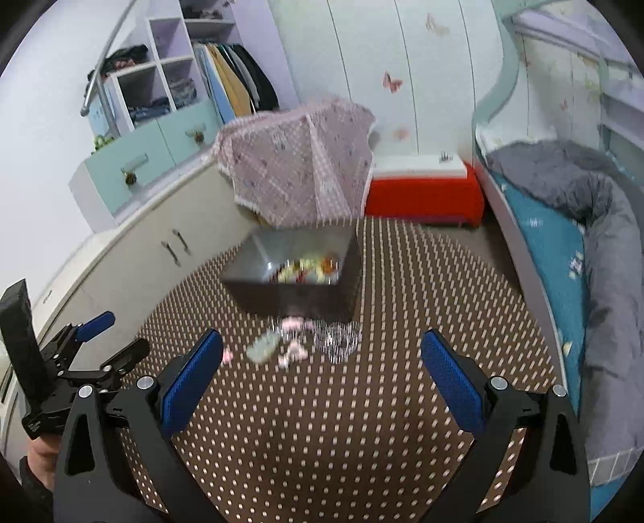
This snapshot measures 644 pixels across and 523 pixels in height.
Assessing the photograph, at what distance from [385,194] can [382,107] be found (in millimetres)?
586

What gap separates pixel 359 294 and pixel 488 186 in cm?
122.9

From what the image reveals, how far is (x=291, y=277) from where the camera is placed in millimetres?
332

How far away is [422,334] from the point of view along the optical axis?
228 millimetres

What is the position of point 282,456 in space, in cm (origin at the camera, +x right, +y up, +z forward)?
(-3.3, -16.8, 16.7)

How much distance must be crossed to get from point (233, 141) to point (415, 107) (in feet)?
3.59

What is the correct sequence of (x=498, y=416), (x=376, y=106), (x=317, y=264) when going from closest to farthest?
(x=498, y=416) → (x=317, y=264) → (x=376, y=106)

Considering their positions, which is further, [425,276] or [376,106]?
[376,106]

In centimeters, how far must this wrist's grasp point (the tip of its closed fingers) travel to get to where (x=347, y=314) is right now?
12.7

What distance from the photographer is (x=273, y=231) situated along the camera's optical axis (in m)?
0.32

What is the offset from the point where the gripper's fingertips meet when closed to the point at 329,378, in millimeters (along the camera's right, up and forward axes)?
(7, -73, 91)

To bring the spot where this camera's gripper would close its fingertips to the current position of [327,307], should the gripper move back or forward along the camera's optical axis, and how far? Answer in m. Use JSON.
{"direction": "forward", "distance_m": 0.118}

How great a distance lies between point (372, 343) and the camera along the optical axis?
23.7cm

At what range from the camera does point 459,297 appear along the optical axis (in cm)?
24.8

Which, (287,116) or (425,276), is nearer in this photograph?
(425,276)

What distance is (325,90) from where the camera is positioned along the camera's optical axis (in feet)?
4.34

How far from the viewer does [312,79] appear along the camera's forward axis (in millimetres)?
1284

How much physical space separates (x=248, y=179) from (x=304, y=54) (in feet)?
3.15

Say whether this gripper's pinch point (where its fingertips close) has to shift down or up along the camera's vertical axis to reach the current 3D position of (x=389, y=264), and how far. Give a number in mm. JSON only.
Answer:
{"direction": "up", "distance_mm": 35}

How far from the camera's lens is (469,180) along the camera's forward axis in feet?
3.71

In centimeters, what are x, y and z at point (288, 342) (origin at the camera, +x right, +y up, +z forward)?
(-3.5, -8.6, 26.0)

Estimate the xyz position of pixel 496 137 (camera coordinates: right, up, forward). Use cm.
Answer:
(104.4, 74.7, 106.6)

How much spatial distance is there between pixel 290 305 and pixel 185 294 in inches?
8.76

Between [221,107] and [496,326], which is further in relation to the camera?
[221,107]

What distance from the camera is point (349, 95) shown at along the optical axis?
1313 millimetres

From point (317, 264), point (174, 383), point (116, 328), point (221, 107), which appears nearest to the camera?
point (174, 383)

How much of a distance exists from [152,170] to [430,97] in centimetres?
152.7
